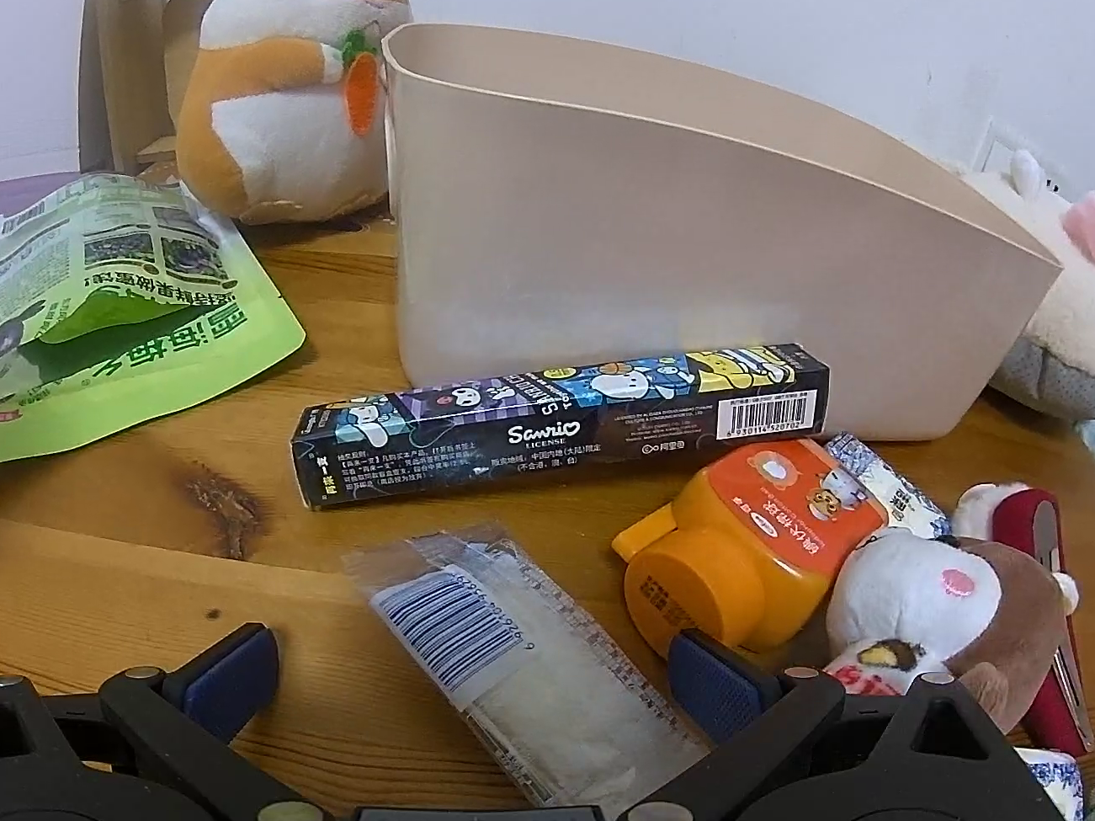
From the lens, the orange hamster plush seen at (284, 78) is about 9.0 in away.
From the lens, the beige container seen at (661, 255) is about 6.2 in away.
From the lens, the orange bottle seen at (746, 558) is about 5.8 in away.
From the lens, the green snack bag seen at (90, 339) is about 8.9 in away.
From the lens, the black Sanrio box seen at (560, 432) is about 6.8 in away.
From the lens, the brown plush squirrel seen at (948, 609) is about 4.1 in away.
